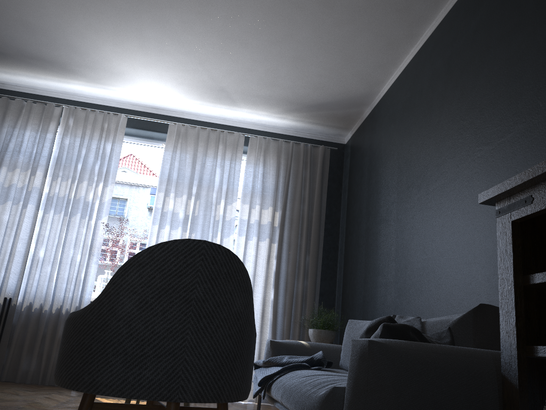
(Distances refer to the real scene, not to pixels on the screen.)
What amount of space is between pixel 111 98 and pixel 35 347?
2.68 metres

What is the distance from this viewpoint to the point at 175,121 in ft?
17.7

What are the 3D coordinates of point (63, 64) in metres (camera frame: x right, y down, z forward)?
(-2.06, -1.46, 4.66)

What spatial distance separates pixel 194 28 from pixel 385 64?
166 cm

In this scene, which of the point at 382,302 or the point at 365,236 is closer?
the point at 382,302

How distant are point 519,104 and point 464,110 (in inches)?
22.1

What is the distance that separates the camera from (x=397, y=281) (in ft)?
11.9

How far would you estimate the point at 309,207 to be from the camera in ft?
16.9

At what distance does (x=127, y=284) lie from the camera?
4.47 feet

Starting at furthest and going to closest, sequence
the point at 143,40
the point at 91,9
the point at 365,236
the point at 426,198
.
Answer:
the point at 365,236, the point at 143,40, the point at 91,9, the point at 426,198

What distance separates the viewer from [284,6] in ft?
11.7

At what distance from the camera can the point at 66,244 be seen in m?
4.63

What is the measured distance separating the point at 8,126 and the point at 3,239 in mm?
1188

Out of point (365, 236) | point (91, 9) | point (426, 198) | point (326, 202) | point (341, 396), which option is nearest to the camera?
point (341, 396)

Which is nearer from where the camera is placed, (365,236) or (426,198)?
(426,198)

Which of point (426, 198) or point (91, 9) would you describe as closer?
point (426, 198)

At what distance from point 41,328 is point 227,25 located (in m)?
3.20

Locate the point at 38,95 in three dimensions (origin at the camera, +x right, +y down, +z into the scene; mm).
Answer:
(-2584, -1289, 5201)

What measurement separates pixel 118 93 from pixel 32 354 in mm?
2750

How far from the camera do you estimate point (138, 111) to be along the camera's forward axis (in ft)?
17.5

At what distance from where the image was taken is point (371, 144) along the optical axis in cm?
469

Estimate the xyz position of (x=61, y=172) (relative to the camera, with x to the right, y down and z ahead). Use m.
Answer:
(-2.17, -0.41, 4.86)

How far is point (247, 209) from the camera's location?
5066mm
